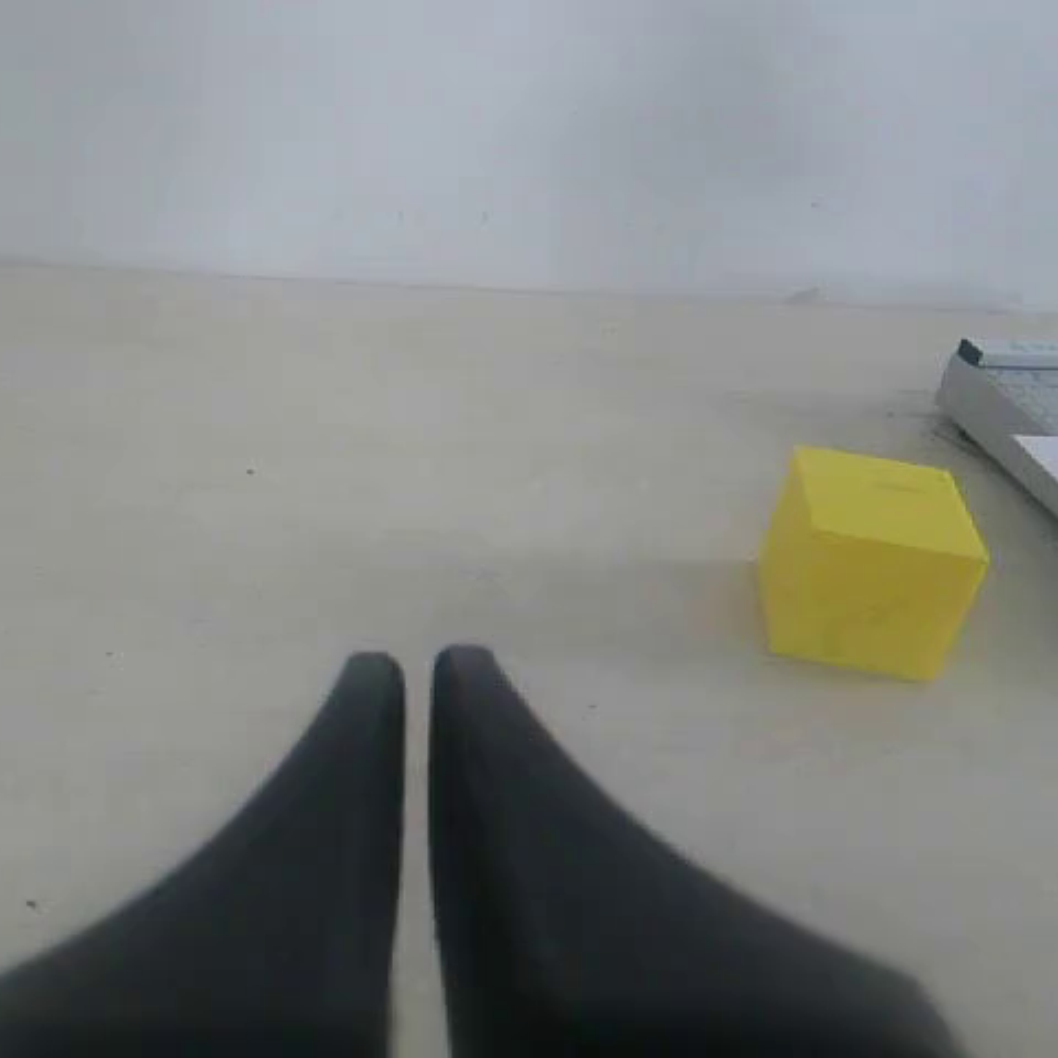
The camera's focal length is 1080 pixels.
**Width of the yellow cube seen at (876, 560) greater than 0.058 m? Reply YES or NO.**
YES

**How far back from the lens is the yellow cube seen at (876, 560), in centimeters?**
I'd estimate 38.8 cm.

